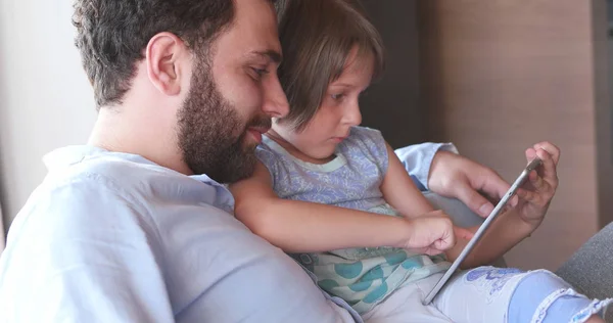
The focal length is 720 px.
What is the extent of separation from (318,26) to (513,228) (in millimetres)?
570

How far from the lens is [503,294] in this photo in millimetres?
1071

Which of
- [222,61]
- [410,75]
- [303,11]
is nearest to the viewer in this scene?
[222,61]

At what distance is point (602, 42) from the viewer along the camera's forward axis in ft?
7.61

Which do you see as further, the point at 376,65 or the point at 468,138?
the point at 468,138

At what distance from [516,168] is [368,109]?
562 millimetres

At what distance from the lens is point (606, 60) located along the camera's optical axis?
233 cm

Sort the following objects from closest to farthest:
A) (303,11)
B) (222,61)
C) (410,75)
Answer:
1. (222,61)
2. (303,11)
3. (410,75)

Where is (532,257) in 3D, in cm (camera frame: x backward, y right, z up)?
(-254, 80, -34)

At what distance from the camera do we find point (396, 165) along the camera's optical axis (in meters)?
1.36

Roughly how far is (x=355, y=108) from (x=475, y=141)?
1.45 meters

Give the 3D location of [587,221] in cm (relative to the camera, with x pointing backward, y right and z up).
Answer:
(-240, 95, -20)

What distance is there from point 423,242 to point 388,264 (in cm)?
18

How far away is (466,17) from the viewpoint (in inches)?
100

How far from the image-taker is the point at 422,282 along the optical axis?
121 centimetres

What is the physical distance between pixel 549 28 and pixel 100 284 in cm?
203

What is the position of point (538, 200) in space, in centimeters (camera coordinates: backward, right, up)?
(-134, 43, -7)

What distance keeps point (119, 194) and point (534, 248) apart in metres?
2.05

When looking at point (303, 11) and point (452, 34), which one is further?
point (452, 34)

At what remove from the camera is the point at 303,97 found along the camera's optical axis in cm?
123

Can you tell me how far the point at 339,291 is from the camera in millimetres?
1179

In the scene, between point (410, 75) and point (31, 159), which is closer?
point (31, 159)

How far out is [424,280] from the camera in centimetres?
122
